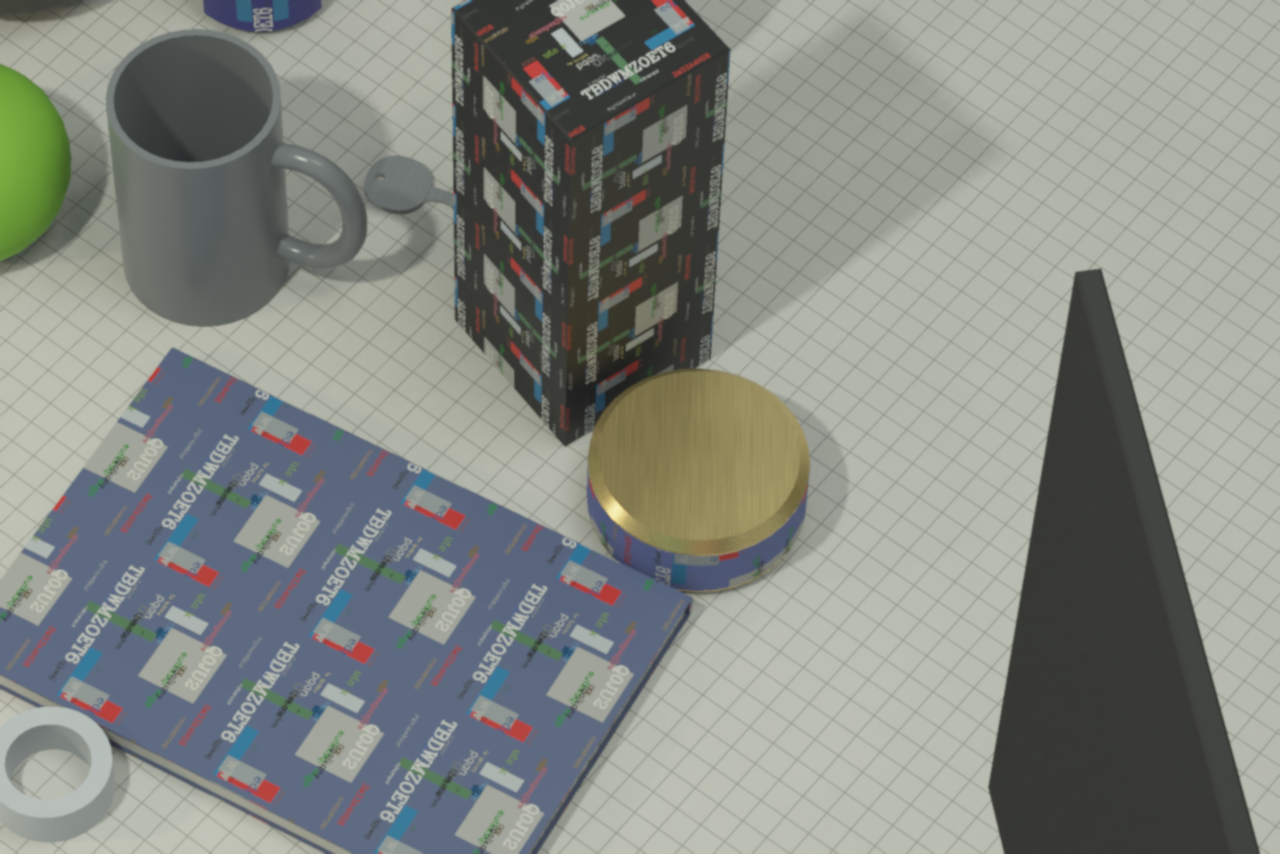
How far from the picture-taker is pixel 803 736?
1871 mm

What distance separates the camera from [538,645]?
1875 mm

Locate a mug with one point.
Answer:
[217,209]

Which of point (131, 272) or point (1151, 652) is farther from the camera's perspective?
point (131, 272)

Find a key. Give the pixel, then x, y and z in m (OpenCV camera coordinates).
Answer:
(402, 186), at (-0.096, -0.097, 2.003)

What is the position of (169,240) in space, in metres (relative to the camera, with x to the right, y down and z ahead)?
(-0.182, -0.072, 1.920)

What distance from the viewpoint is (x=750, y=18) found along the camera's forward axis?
6.751ft

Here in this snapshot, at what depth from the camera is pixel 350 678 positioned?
1.866 metres

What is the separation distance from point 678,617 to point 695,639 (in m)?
0.014

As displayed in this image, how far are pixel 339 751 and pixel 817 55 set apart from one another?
386 mm

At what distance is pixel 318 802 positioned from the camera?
6.024ft

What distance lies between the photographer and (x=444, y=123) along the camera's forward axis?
202.4 centimetres

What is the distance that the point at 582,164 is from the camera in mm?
1789

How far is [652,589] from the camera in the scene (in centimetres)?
189.0

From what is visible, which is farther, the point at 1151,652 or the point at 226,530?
the point at 226,530

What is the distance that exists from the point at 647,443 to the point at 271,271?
17.3 centimetres

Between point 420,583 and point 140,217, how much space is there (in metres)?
0.180

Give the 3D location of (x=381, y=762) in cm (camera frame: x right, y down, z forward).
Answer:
(-9.6, 12.4, 184.6)
